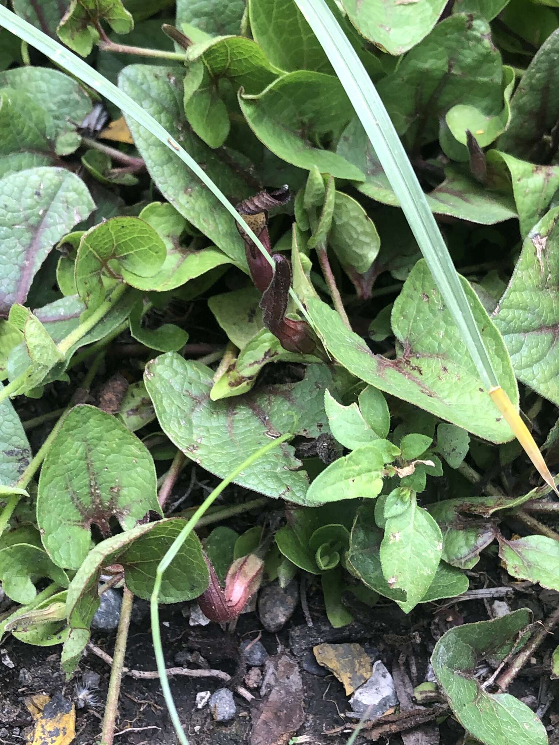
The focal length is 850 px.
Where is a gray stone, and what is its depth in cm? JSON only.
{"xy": [277, 605], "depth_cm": 26.8}
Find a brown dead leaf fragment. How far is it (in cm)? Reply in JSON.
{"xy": [345, 664], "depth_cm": 26.1}
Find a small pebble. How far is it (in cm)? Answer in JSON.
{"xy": [375, 693], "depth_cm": 25.8}
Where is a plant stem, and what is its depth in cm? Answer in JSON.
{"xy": [225, 511], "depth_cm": 27.2}
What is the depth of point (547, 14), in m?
0.285
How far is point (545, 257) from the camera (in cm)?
25.0
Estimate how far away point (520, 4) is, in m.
0.287
